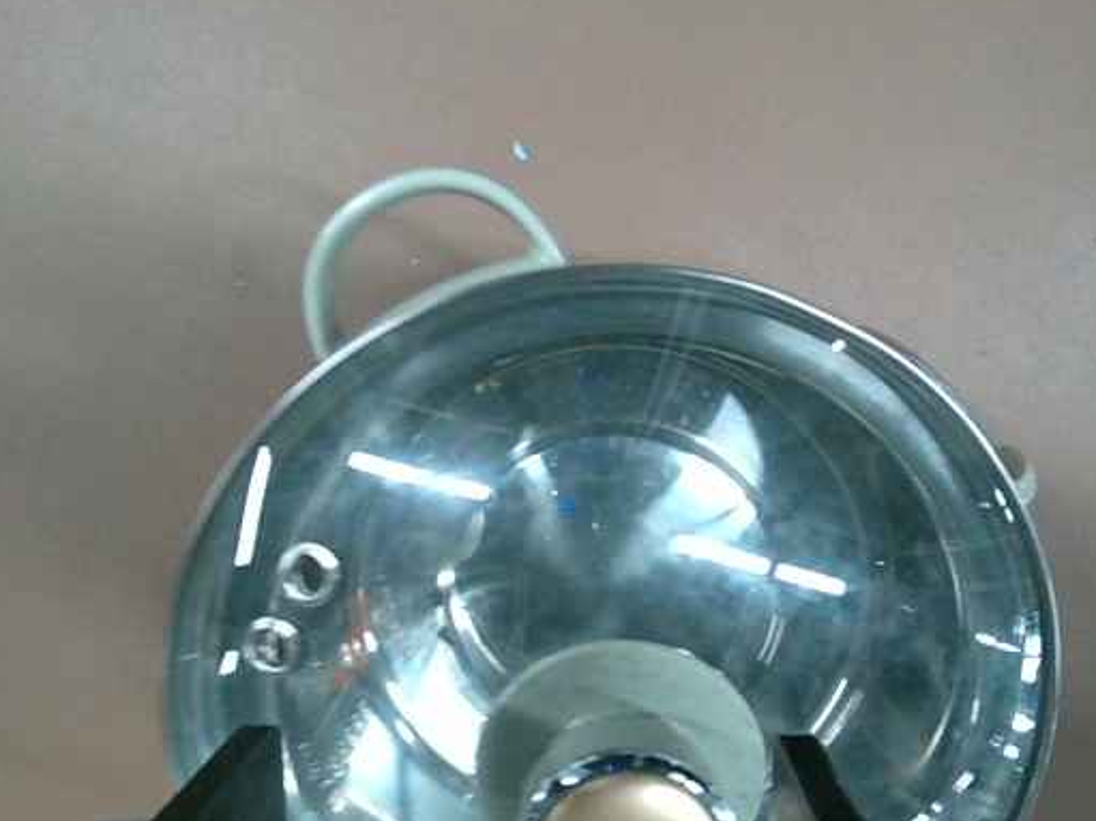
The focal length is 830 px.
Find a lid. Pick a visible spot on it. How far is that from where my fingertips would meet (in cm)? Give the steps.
Where the fingertips would meet: at (529, 777), depth ≈ 16.4 cm
Lid: at (453, 498), depth ≈ 23.0 cm
Forward = object depth - fingertip depth = 23.0 - 16.4 = 6.6 cm
Right of the fingertips ≈ -2.5 cm
Down from the fingertips ≈ -5.3 cm
Total distance = √(forward² + right² + down²) = √(6.6² + (-2.5)² + (-5.3)²) = 8.8 cm
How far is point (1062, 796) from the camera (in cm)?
37.5
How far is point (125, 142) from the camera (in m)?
0.33
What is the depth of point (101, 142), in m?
0.33
